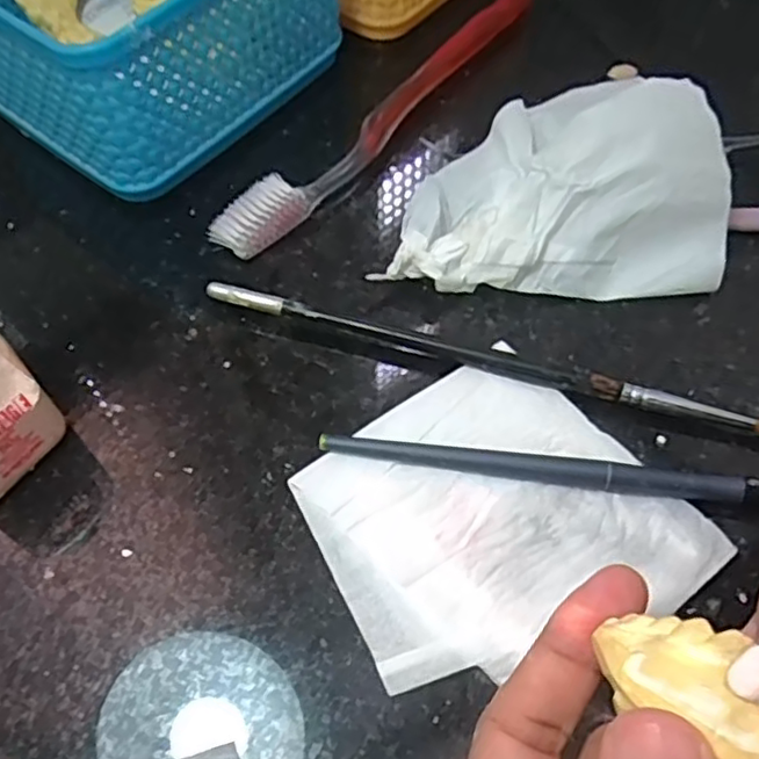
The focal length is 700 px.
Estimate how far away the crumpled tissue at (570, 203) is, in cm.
24.4
